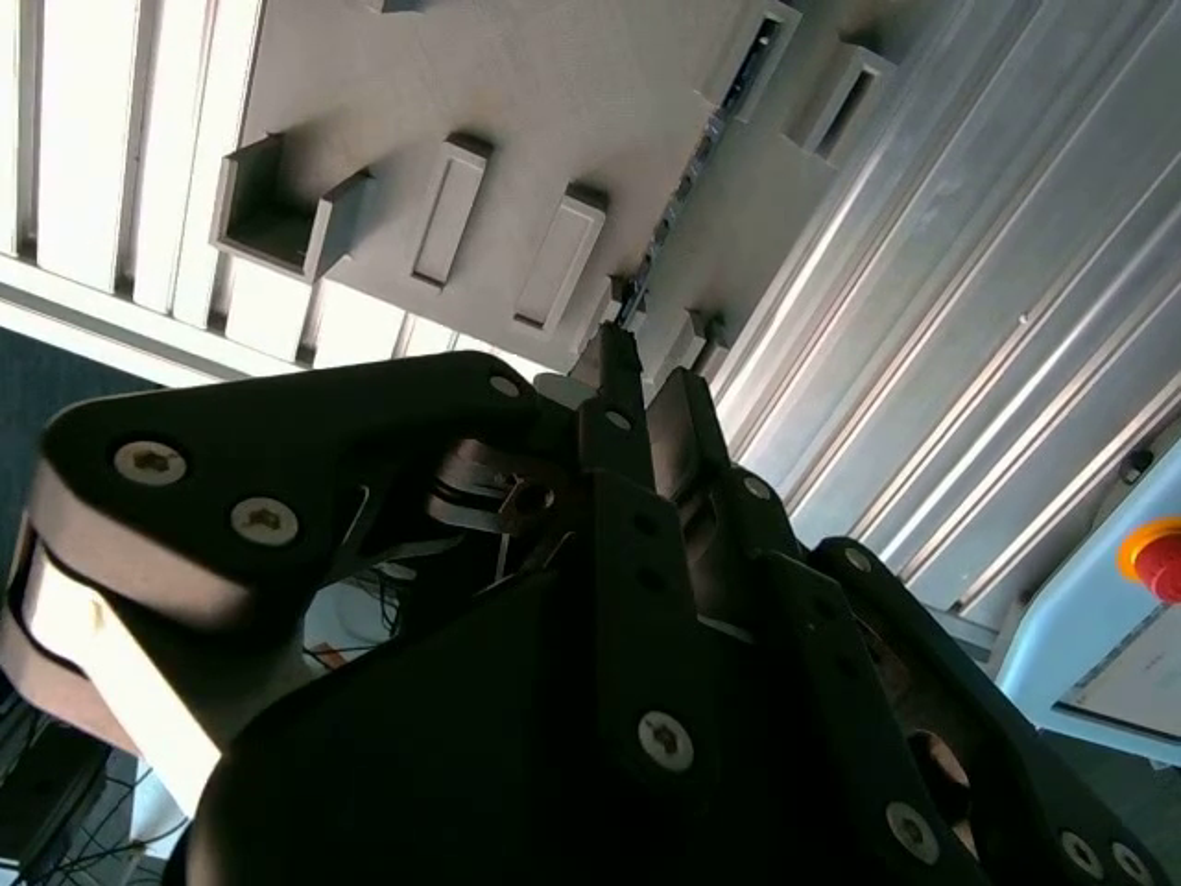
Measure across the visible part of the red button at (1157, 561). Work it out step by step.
Physical size ≈ 2.4 cm
Opposite edges: (1157, 539), (1157, 595)
Apparent size = 595 − 539 = 56 px
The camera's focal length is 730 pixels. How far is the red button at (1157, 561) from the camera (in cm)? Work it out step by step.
Distance from the camera = focal length × physical size / apparent size = 730 × 2.4 / 56 = 31.3 cm
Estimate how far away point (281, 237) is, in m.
0.27
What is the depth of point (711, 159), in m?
0.27
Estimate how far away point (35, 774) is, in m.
1.67
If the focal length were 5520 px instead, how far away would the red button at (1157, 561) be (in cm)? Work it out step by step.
Distance from the camera = focal length × physical size / apparent size = 5520 × 2.4 / 56 = 236.6 cm
